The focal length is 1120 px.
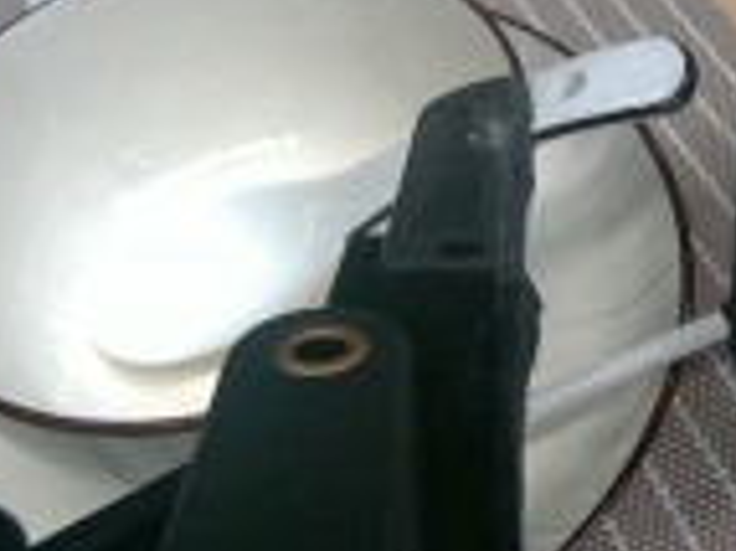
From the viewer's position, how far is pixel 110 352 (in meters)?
0.232

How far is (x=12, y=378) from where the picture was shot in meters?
0.193

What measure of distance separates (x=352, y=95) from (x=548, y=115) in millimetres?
69

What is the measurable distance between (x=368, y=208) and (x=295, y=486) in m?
0.184

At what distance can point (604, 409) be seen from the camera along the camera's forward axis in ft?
0.702

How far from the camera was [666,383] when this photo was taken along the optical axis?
20.9cm

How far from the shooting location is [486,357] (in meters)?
0.079

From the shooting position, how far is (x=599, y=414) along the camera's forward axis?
21.4 cm

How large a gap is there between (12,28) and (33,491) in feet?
0.306

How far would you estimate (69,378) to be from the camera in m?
0.217

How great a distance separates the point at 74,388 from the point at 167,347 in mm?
24

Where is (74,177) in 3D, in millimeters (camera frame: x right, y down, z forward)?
(-59, -21, 238)

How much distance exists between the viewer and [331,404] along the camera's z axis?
6.8cm

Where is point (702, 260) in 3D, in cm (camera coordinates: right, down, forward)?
(7.9, -0.3, 25.9)

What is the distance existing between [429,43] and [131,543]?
0.546 feet

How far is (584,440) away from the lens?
0.213 m

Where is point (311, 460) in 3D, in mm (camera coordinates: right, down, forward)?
(-3, 10, 64)
